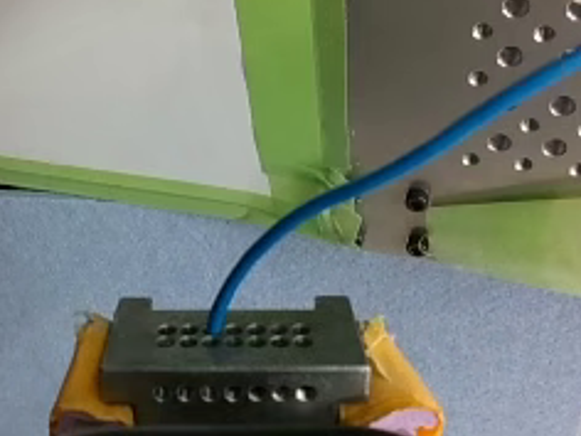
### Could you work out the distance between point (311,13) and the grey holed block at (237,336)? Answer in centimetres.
approximately 19.4 cm

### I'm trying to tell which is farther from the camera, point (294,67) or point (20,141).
point (20,141)

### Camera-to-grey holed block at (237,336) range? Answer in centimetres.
approximately 12.2 cm

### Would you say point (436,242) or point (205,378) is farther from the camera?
point (436,242)

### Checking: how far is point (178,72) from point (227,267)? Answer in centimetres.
approximately 14.5 cm

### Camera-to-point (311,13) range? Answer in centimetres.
approximately 28.9 cm

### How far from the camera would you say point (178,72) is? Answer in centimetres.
approximately 33.1 cm

